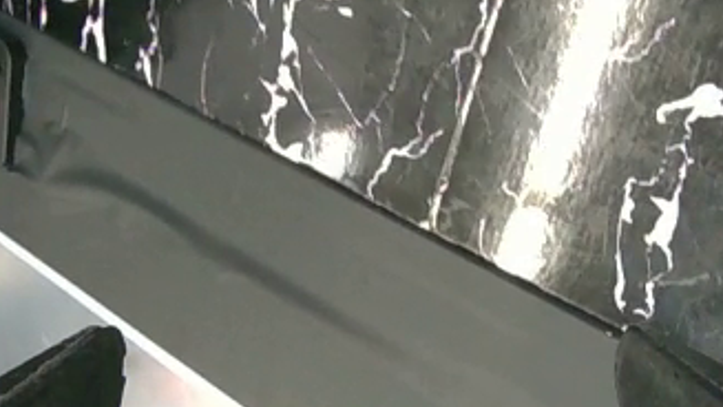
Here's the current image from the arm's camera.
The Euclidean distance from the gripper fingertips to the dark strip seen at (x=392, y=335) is 192 mm.
